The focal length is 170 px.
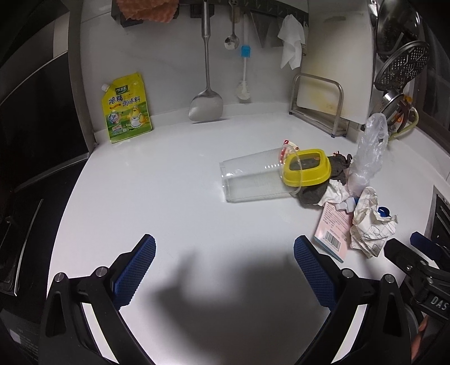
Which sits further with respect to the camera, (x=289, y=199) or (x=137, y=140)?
(x=137, y=140)

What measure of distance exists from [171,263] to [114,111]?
16.56 inches

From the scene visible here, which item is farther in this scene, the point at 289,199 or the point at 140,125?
the point at 140,125

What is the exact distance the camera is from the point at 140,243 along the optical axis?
0.302 ft

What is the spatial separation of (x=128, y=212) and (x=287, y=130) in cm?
42.8

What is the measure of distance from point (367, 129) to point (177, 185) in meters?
0.286

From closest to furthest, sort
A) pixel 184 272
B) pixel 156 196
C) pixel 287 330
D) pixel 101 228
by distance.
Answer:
1. pixel 287 330
2. pixel 184 272
3. pixel 101 228
4. pixel 156 196

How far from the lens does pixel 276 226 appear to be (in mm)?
196

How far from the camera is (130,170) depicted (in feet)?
0.942

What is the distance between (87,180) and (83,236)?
0.489 ft

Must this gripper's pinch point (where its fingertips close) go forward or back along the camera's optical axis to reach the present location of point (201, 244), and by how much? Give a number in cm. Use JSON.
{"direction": "forward", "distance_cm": 4.7}

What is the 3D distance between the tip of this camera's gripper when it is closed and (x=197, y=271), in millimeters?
58

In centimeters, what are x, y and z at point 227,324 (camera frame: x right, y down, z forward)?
(0.2, 11.5, 11.3)

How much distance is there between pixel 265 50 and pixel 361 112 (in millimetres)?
339

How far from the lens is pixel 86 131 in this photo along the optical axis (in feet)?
1.082

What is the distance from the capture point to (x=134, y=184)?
0.835 ft

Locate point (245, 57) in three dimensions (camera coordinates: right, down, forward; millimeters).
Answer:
(60, -389, 405)

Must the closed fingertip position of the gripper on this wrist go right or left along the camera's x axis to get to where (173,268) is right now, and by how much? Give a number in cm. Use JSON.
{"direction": "left", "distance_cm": 5.2}

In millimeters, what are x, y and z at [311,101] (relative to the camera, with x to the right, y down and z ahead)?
(284, -285, 464)

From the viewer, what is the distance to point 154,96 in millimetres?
402

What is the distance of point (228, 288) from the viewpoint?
140mm

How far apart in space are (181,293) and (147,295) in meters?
0.034

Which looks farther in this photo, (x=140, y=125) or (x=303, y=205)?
(x=140, y=125)

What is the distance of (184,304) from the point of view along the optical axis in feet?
0.411

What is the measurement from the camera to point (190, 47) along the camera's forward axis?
13.69 inches

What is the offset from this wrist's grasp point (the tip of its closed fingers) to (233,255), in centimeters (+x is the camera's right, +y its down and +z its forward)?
(0.8, 3.4, 3.7)

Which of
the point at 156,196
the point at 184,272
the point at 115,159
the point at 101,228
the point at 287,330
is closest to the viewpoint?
the point at 287,330
